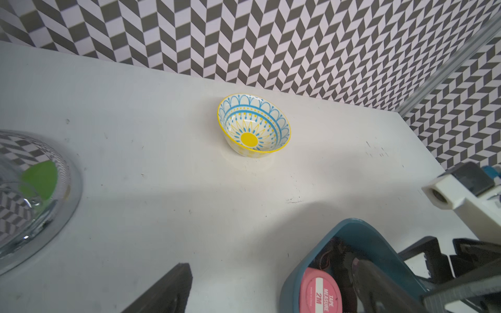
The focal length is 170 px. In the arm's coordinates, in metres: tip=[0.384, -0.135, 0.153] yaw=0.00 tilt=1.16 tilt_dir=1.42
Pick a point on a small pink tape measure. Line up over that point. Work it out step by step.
Small pink tape measure: at (319, 294)
Where the gripper would land: (218, 289)
Offset right in the picture ≈ 0.121 m
Offset up in the picture ≈ -0.003 m
Picture right, in the arm's axes = (cos(yaw), sin(yaw)) = (cos(0.00), sin(0.00)) = (1.000, 0.000)
Picture up, in the arm's axes = (-sin(yaw), cos(yaw)) = (0.000, 1.000)
Move = offset right × picture right + offset up × picture up = 0.121 × (1.000, 0.000) + (-0.003) × (0.000, 1.000) = (0.121, -0.003) m
Target = tip + move = (0.384, -0.135) + (0.121, -0.003) = (0.505, -0.138) m
Distance to move = √(0.121² + (-0.003)²) = 0.121 m
Lined up before the move (within 0.02 m)? 0.121 ≥ 0.02, so no
